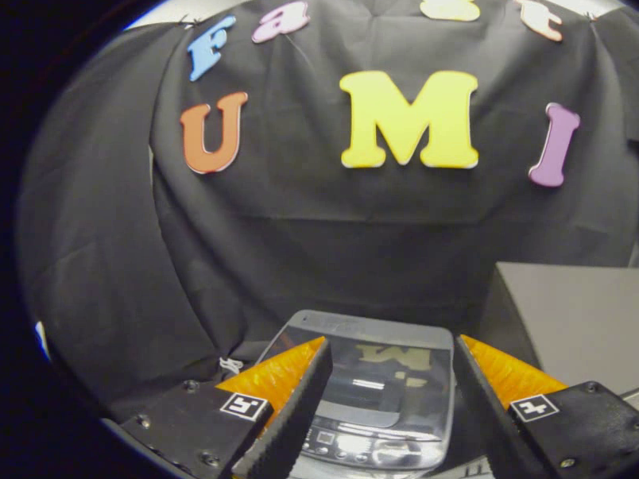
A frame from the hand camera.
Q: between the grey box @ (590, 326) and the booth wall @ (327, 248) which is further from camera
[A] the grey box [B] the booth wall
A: [B]
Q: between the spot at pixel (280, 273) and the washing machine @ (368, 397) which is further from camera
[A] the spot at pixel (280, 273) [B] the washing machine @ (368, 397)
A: [A]
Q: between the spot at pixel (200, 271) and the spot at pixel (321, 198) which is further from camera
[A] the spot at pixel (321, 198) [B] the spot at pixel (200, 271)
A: [B]
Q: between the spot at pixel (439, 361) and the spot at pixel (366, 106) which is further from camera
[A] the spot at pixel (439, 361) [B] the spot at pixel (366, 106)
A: [B]
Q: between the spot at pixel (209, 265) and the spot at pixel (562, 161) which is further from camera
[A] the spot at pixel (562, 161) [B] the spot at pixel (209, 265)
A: [B]
